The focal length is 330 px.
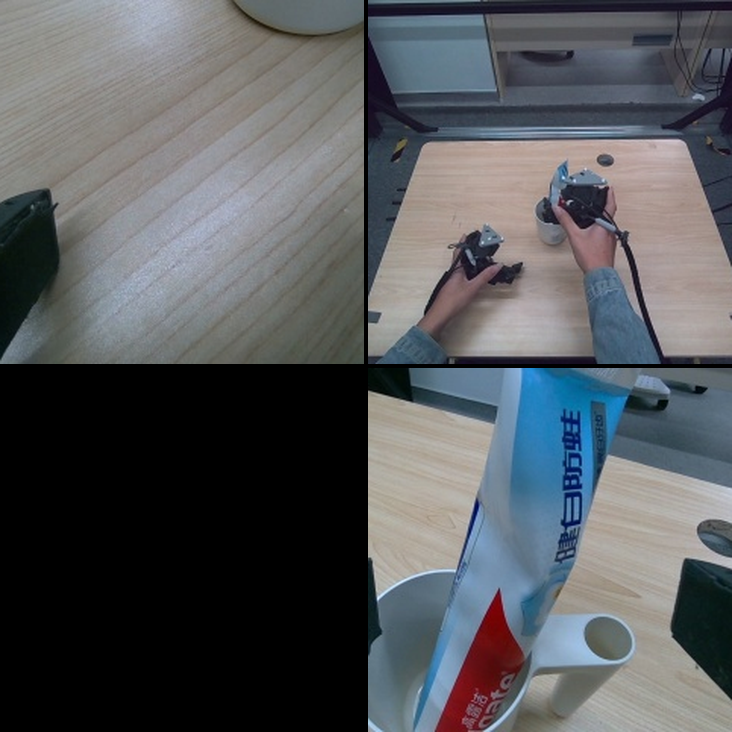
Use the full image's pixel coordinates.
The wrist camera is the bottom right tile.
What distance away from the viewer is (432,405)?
1523mm

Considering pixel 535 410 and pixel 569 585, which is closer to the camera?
pixel 535 410

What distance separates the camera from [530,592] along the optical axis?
0.324 ft

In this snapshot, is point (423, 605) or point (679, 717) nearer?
point (423, 605)

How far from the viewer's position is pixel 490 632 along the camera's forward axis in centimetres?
11.1

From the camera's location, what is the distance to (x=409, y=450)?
367 millimetres

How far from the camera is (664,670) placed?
0.791ft

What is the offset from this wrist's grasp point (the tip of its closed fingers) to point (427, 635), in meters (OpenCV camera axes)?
(-0.057, 0.041, 0.061)

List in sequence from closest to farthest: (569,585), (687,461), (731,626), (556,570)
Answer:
(731,626)
(556,570)
(569,585)
(687,461)

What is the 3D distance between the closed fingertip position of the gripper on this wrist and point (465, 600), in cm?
2.5

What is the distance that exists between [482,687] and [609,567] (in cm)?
19.2

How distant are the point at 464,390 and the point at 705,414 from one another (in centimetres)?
126.4

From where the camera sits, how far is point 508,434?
8.2cm

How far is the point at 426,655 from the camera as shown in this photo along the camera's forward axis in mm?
184

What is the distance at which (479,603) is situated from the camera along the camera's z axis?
113 mm

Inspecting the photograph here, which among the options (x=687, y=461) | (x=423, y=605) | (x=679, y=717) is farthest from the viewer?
(x=687, y=461)

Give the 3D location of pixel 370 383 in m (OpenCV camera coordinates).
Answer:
(-0.765, -0.713, 1.297)

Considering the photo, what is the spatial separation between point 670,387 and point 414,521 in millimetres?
2171

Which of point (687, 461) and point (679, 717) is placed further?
point (687, 461)

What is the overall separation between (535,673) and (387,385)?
1581 mm

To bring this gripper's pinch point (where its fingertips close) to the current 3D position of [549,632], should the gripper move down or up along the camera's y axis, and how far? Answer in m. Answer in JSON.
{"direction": "down", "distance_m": 0.027}

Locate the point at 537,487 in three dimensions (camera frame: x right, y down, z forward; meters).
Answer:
(-0.004, -0.016, 0.087)

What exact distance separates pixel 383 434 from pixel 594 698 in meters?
0.37

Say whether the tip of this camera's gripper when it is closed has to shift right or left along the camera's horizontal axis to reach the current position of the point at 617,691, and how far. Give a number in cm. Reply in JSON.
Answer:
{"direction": "right", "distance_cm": 5.3}

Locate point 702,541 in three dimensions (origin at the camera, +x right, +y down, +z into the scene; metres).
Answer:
(0.145, -0.008, 0.347)

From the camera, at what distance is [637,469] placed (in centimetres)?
39.7

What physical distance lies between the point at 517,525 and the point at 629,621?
19.5 cm
